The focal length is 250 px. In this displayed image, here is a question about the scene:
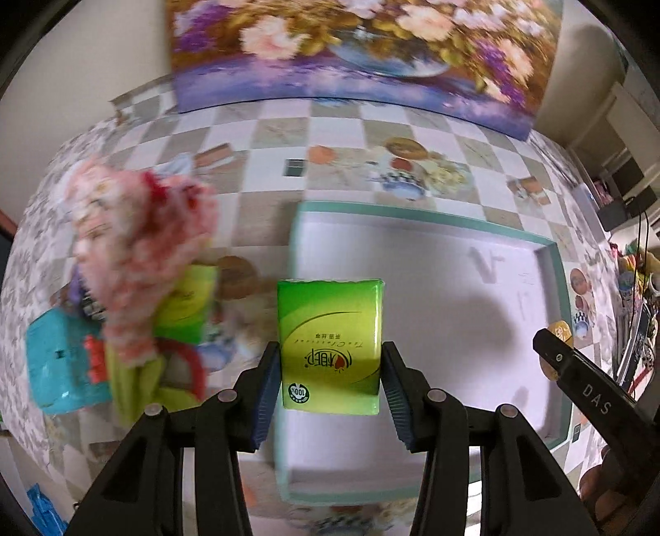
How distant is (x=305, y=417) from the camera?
0.571ft

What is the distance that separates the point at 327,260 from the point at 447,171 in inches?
7.34

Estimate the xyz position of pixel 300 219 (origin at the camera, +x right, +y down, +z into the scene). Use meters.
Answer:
(-0.023, -0.051, 0.197)

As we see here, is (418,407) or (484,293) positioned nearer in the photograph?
(418,407)

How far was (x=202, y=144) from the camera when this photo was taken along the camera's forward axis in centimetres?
25.5

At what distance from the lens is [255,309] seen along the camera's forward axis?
0.200 m

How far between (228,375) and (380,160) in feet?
0.857

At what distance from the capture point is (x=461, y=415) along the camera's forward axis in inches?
2.53

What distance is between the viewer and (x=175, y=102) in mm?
287

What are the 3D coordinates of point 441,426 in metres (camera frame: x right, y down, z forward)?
(0.034, 0.043, 0.062)

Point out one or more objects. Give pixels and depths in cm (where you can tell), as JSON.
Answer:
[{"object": "flower painting", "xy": [363, 54]}, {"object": "white tray", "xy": [555, 268]}, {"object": "pink fluffy cloth", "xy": [140, 248], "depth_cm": 13.5}, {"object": "teal block", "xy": [62, 367]}, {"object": "green tissue pack", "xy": [330, 346], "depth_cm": 10.5}]

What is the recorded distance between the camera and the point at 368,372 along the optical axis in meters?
0.103

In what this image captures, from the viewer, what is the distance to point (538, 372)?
0.617 feet

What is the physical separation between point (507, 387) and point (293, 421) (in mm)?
200

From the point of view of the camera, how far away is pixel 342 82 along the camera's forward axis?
266 millimetres

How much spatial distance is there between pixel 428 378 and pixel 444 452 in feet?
0.484

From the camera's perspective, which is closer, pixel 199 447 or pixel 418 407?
pixel 199 447
